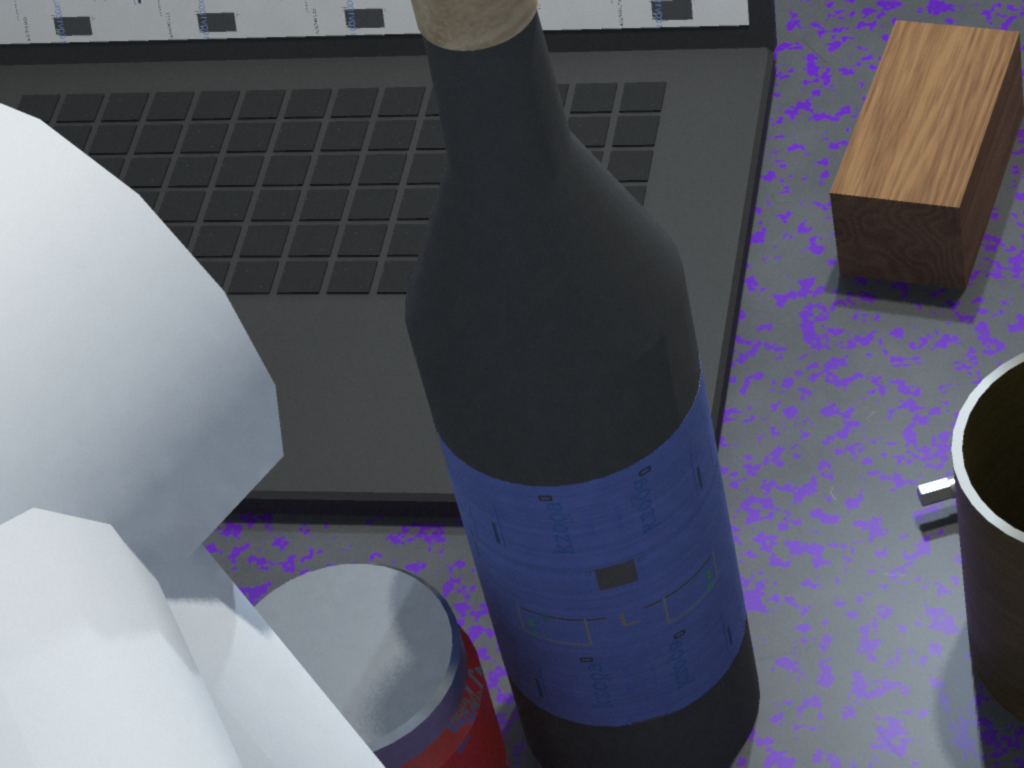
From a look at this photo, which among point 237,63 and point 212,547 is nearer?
point 212,547

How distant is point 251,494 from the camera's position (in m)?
0.957

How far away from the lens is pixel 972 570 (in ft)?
2.707

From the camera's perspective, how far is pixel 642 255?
2.383 ft

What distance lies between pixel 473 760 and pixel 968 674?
0.170 meters

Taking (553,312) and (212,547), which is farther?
(212,547)

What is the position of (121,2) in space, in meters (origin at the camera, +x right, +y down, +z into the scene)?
(-0.156, -0.153, 1.117)

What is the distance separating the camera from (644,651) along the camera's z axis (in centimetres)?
80.4

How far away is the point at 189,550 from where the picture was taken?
0.543 m

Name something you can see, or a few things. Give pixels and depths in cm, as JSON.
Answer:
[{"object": "jar", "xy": [391, 664], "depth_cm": 78.3}]

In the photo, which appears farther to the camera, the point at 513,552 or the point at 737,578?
the point at 737,578

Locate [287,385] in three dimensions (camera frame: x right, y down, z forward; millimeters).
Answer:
(-79, 1, 988)

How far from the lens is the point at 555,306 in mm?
713

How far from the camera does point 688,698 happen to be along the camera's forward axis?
2.713ft

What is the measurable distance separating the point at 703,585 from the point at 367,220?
11.29 inches

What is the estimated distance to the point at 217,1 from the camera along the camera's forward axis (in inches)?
43.60

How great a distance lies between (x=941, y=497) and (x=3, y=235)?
0.461 meters

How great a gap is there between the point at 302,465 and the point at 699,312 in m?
0.148
